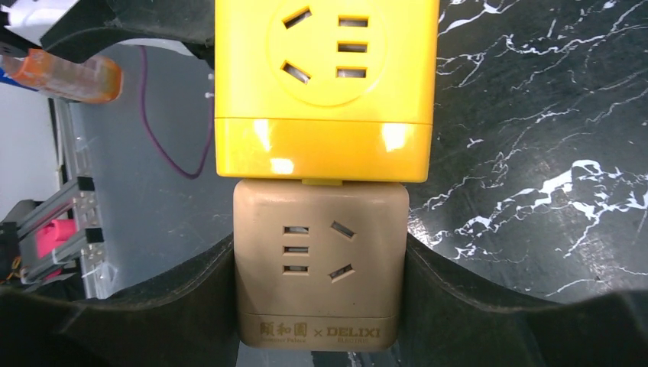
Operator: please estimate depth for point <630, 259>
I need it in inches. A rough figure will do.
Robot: 11
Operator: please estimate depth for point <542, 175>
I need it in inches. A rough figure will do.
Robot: 12
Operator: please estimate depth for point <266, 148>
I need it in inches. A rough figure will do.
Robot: 3
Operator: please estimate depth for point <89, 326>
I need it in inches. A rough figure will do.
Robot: 2
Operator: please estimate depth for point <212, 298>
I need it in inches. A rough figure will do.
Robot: 3
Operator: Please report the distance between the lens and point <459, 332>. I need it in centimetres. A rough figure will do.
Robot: 6
